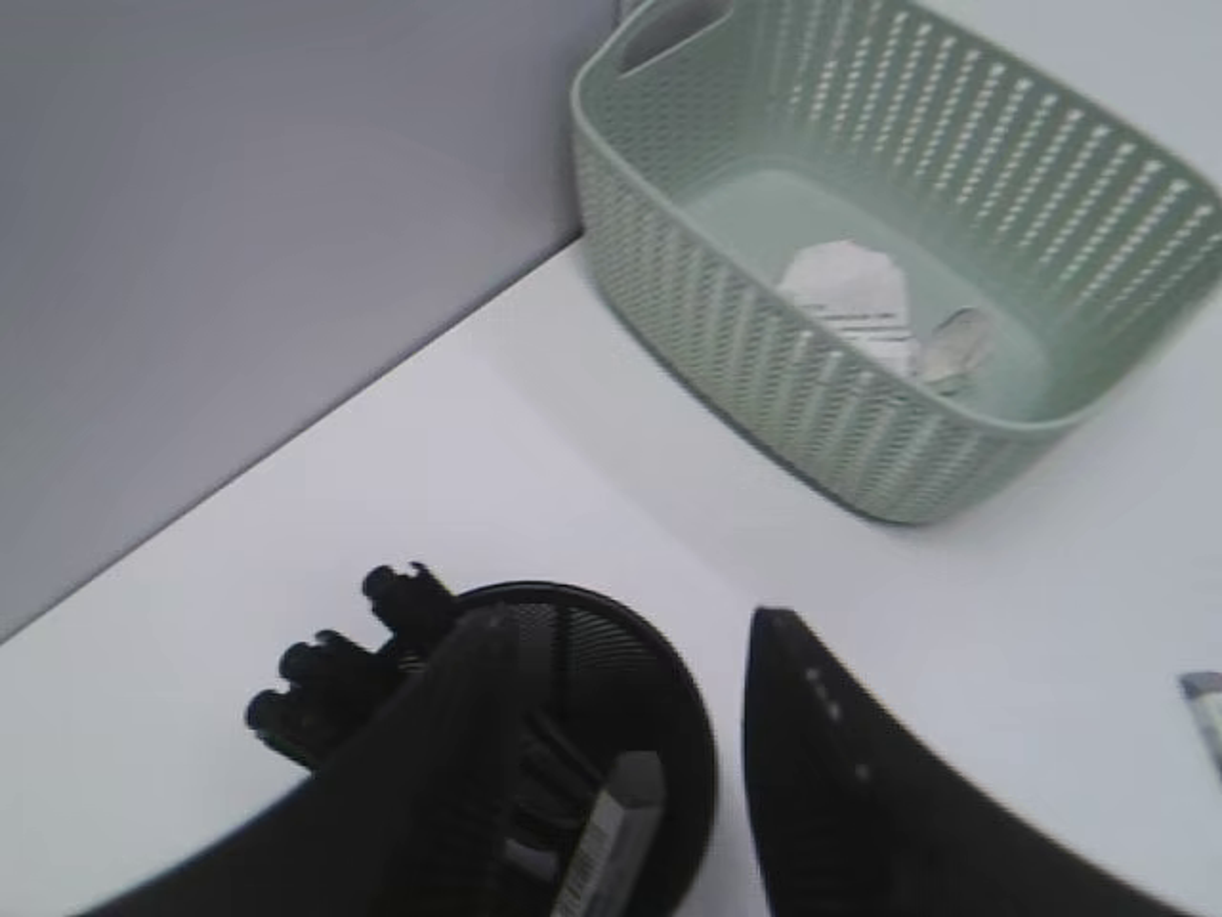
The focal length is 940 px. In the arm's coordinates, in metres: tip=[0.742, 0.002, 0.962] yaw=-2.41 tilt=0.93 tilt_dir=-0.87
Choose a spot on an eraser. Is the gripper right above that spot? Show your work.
Eraser: pixel (611, 841)
Going straight down, the gripper lands at: (608, 822)
Error right in the picture ≈ 0.001 m
Error up in the picture ≈ -0.003 m
Picture right, in the arm's axes = (cos(yaw), sin(yaw)) = (cos(-2.41), sin(-2.41)) = (-0.744, -0.668)
Picture up, in the arm's axes = (-sin(yaw), cos(yaw)) = (0.668, -0.744)
Move = error right * picture right + error up * picture up = 0.001 * (-0.744, -0.668) + (-0.003) * (0.668, -0.744) = (-0.003, 0.002) m
New position = tip + move = (0.742, 0.002) + (-0.003, 0.002) = (0.739, 0.004) m
Distance to move = sqrt((-0.003)^2 + 0.002^2) = 0.004 m
Lined up (within 0.02 m)? 0.004 < 0.02, so yes
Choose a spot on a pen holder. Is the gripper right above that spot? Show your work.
Pen holder: pixel (659, 669)
Going straight down, the gripper lands at: (608, 822)
Error right in the picture ≈ 0.012 m
Error up in the picture ≈ 0.031 m
Picture right, in the arm's axes = (cos(yaw), sin(yaw)) = (cos(-2.41), sin(-2.41)) = (-0.744, -0.668)
Picture up, in the arm's axes = (-sin(yaw), cos(yaw)) = (0.668, -0.744)
Move = error right * picture right + error up * picture up = 0.012 * (-0.744, -0.668) + 0.031 * (0.668, -0.744) = (0.012, -0.031) m
New position = tip + move = (0.742, 0.002) + (0.012, -0.031) = (0.754, -0.029) m
Distance to move = sqrt(0.012^2 + (-0.031)^2) = 0.033 m
Lined up (within 0.02 m)? 0.033 >= 0.02, so no
